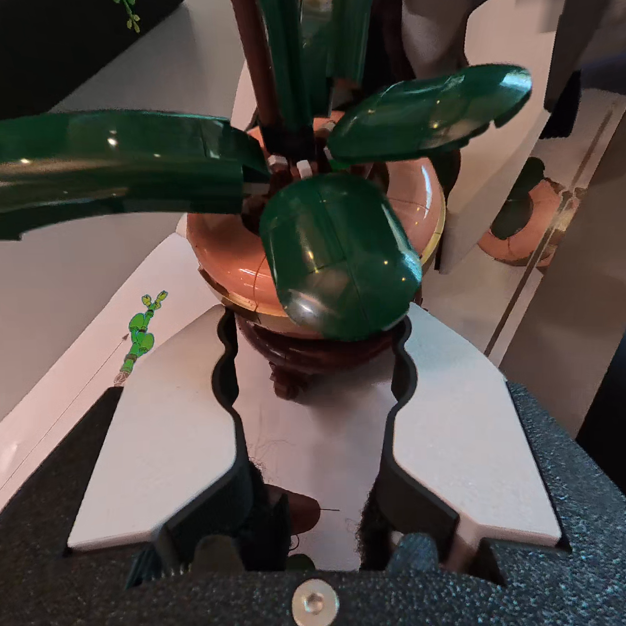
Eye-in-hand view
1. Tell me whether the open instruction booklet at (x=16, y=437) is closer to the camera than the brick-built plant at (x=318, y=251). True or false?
False
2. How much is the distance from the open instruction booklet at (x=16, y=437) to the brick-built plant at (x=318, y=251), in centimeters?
Approx. 17.5 cm
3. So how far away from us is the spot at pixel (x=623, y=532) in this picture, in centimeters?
Approx. 5.9 cm
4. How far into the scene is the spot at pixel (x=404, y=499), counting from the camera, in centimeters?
Approx. 6.9 cm
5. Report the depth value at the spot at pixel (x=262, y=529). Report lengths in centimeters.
Approx. 14.0 cm
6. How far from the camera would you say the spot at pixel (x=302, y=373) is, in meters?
Approx. 0.156 m
